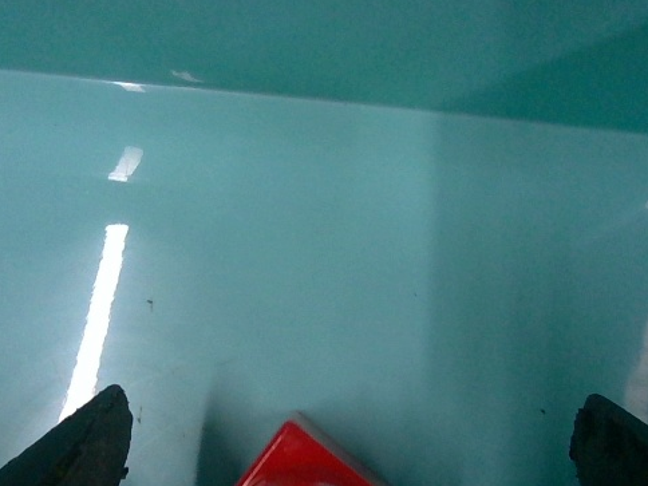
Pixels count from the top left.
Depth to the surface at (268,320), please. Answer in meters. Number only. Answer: 0.129
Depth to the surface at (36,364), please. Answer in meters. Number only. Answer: 0.124
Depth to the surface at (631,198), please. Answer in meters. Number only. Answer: 0.139
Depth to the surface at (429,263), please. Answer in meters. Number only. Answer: 0.134
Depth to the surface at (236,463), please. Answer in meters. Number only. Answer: 0.119
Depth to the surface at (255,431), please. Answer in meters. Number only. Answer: 0.121
